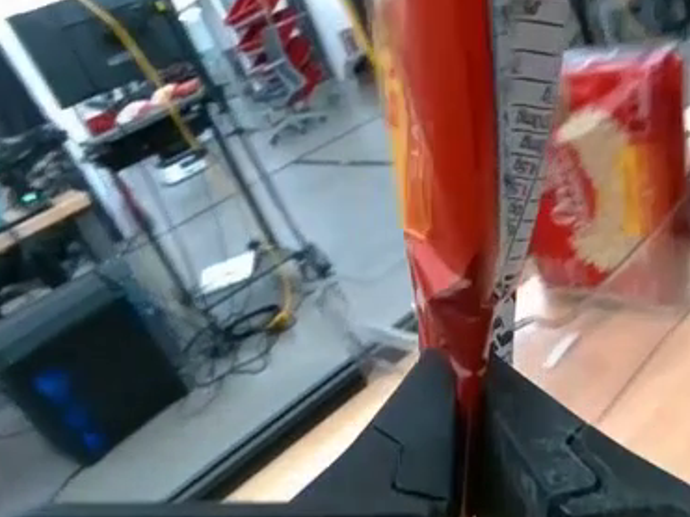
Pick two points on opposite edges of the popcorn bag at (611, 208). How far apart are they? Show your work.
Physical size ~ 16.2 cm
Edges: (611, 51), (611, 294)
Size in pixels = 294 - 51 = 243 px
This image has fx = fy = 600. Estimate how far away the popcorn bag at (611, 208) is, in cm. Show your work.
Distance from the camera = focal length * physical size / size in pixels = 600 * 16.2 / 243 = 40.0 cm
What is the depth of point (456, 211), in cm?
8.3
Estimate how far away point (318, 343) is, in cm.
235.1
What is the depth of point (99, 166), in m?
2.556
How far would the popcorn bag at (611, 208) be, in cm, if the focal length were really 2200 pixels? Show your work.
Distance from the camera = focal length * physical size / size in pixels = 2200 * 16.2 / 243 = 146.7 cm
